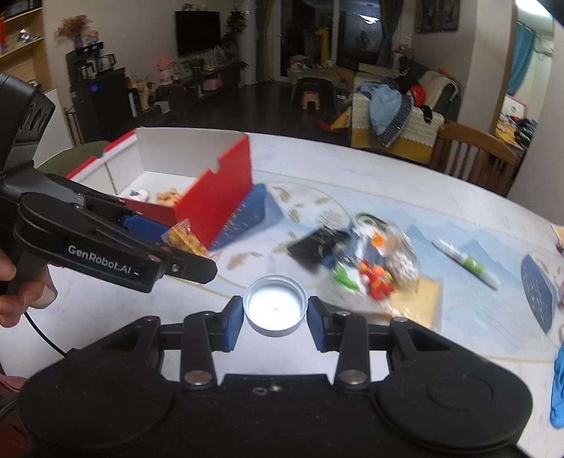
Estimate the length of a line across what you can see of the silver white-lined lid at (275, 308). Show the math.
Real size ≈ 3.6 cm
Edge pixels: (275, 274), (275, 337)
Size in pixels = 337 - 274 = 63 px
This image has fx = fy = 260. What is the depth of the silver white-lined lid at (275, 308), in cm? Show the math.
Depth = focal length · real size / size in pixels = 260 · 3.6 / 63 = 14.9 cm
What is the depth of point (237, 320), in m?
0.118
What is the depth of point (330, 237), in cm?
34.5
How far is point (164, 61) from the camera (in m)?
2.445
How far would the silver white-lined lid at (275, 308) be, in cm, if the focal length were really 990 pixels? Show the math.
Depth = focal length · real size / size in pixels = 990 · 3.6 / 63 = 56.6 cm
